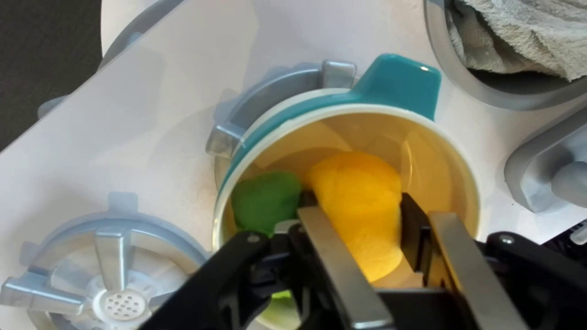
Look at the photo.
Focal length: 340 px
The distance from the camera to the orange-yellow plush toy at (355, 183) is 15 centimeters.
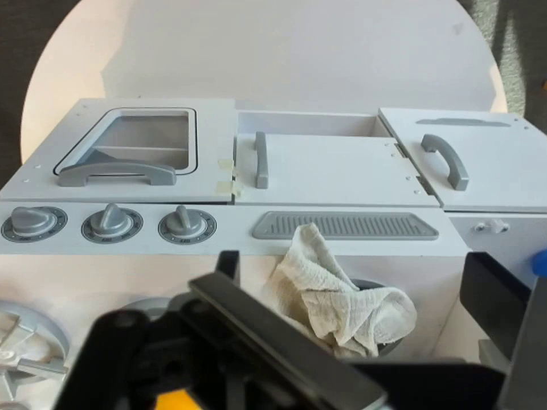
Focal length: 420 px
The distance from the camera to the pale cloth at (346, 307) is 39 centimeters.
